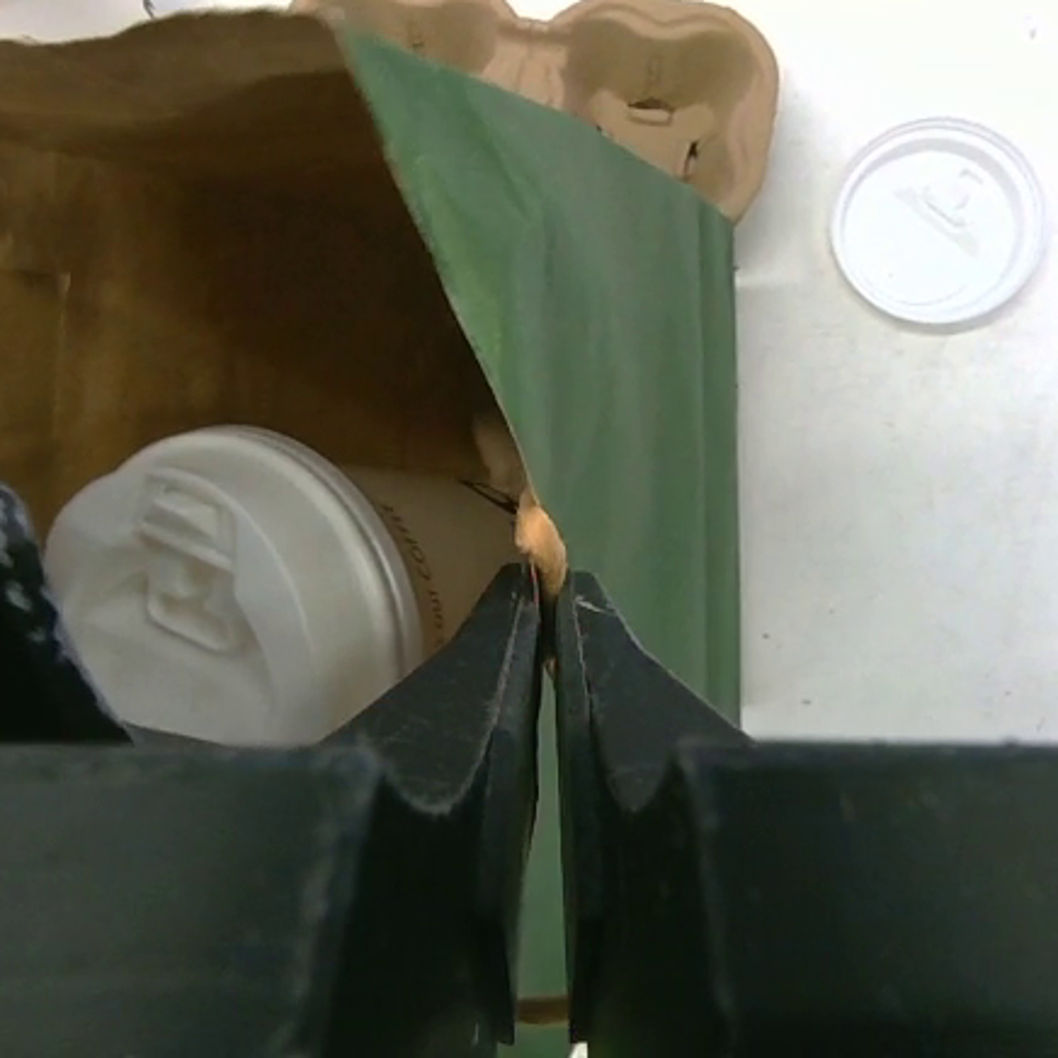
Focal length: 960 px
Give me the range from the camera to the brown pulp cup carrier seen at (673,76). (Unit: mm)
421 millimeters
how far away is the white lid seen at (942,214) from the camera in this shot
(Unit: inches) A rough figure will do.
17 inches
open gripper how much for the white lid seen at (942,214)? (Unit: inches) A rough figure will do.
4 inches
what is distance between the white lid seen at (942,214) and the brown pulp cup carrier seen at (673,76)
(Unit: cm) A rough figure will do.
14 centimeters
